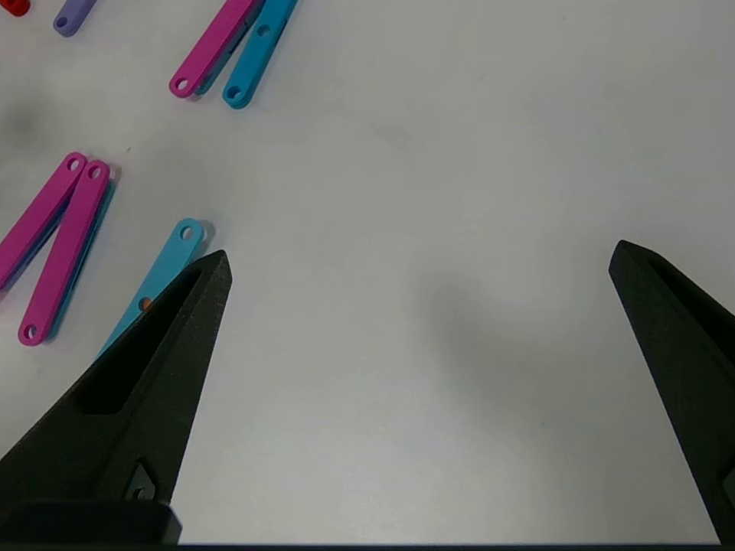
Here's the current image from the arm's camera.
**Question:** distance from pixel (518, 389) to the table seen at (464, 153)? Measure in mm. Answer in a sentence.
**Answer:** The real-world distance between pixel (518, 389) and the table seen at (464, 153) is approximately 139 mm.

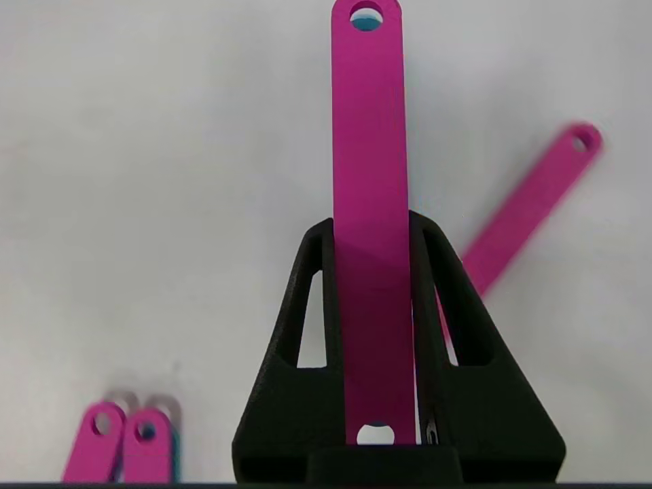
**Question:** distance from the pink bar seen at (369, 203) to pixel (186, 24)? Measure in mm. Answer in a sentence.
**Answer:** The real-world distance between the pink bar seen at (369, 203) and pixel (186, 24) is approximately 166 mm.

